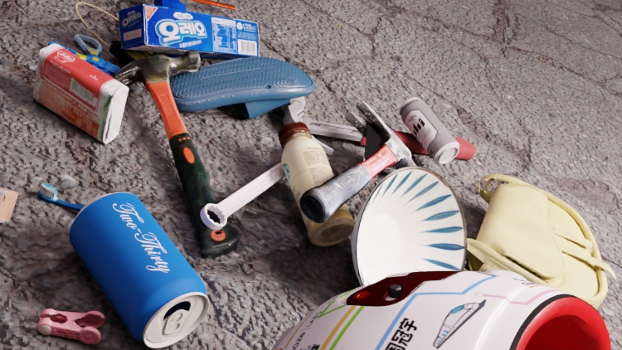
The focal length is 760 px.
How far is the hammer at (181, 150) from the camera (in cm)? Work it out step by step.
Edges: (143, 55), (236, 246)
Real span across the line of sight ~ 25.7 cm
Apparent span = sqrt((236 - 143)**2 + (246 - 55)**2) = 212 px
Depth = focal length * real span / apparent span = 760 * 25.7 / 212 = 92.1 cm
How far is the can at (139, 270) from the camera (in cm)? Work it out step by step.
Edges: (95, 200), (186, 336)
Real span across the line of sight ~ 15.6 cm
Apparent span = sqrt((186 - 95)**2 + (336 - 200)**2) = 164 px
Depth = focal length * real span / apparent span = 760 * 15.6 / 164 = 72.3 cm
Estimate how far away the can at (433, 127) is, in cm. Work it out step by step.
Edges: (405, 102), (453, 159)
Real span across the line of sight ~ 11.1 cm
Apparent span = sqrt((453 - 405)**2 + (159 - 102)**2) = 75 px
Depth = focal length * real span / apparent span = 760 * 11.1 / 75 = 112.5 cm
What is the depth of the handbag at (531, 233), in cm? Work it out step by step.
Edges: (467, 239), (608, 283)
Real span across the line of sight ~ 18.8 cm
Apparent span = sqrt((608 - 467)**2 + (283 - 239)**2) = 148 px
Depth = focal length * real span / apparent span = 760 * 18.8 / 148 = 96.5 cm
